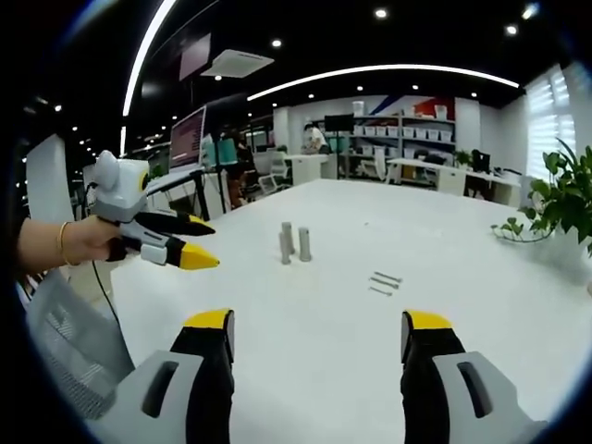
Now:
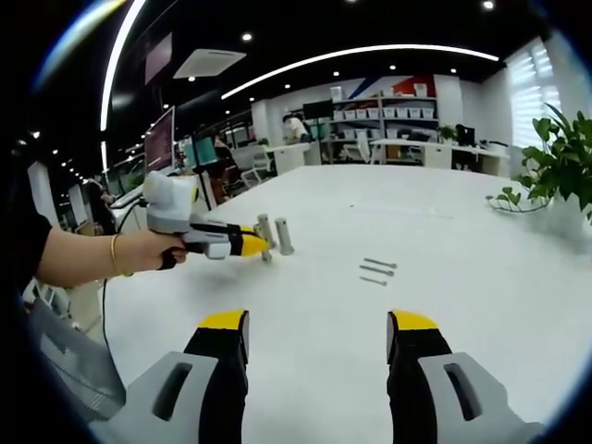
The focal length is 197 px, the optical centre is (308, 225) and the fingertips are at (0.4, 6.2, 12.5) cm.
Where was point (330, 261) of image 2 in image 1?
[344, 271]
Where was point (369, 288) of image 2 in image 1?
[377, 298]
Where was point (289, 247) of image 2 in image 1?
[307, 254]
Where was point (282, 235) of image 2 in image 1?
[303, 243]
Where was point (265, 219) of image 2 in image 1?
[289, 227]
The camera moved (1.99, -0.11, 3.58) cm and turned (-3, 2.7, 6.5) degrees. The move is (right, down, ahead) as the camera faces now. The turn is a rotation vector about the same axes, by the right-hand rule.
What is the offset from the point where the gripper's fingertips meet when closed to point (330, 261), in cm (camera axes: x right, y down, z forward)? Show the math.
Same point in image 1: (344, 271)
Lens distortion: small
Corrected for the turn = (344, 271) rotated by (3, -2.7, -6.5) degrees = (338, 256)
Parallax in x = 338 - 330 = 8 px, too small to triangulate
Depth by eye ~ 30.8 cm
Right of the camera = (x - centre x) * depth / focal length = (330 - 308) * 30.8 / 197 = 3.4 cm
Down from the camera = (y - centre y) * depth / focal length = (261 - 225) * 30.8 / 197 = 5.6 cm
From the fingertips = (right, down, depth) - fingertips = (3.4, 5.6, 30.8) - (0.4, 6.2, 12.5) = (3.0, -0.6, 18.3) cm
Would closing now pinch that exact spot? no
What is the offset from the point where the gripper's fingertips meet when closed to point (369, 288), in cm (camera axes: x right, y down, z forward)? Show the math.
Same point in image 1: (377, 298)
Lens distortion: too large to triangulate
Depth by eye ~ 24.1 cm
Right of the camera ~ 8.0 cm
Down from the camera ~ 8.4 cm
From the fingertips = (right, down, depth) - fingertips = (8.0, 8.4, 24.1) - (0.4, 6.2, 12.5) = (7.6, 2.2, 11.6) cm
Would closing now pinch that exact spot? no
